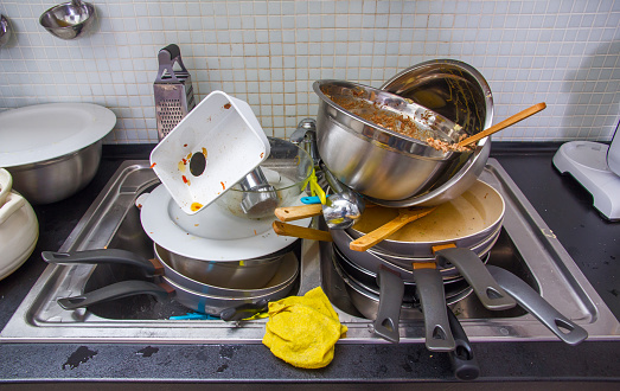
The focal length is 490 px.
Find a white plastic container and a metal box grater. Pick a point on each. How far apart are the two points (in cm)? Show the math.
White plastic container: pixel (210, 151), depth ≈ 90.9 cm
Metal box grater: pixel (172, 90), depth ≈ 103.7 cm
Gap in the image plane ≈ 17.6 cm
Depth gap = 103.7 - 90.9 = 12.8 cm
Distance = sqrt(gap in the image plane^2 + depth gap^2) = sqrt(17.6^2 + 12.8^2) = 21.8 cm
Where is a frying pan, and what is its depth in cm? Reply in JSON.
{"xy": [177, 284], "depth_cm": 91.4}
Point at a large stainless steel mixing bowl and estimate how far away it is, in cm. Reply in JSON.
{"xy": [378, 143], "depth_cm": 78.7}
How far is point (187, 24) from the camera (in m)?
1.089
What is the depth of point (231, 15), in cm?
108.2
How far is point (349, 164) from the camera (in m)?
0.838
